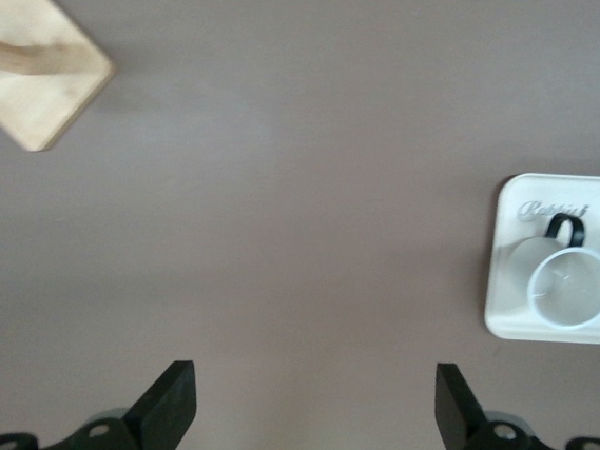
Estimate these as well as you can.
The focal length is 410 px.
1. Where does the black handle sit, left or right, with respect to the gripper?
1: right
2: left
1
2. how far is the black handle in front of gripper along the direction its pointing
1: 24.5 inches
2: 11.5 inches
2
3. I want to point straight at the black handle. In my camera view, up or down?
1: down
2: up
2
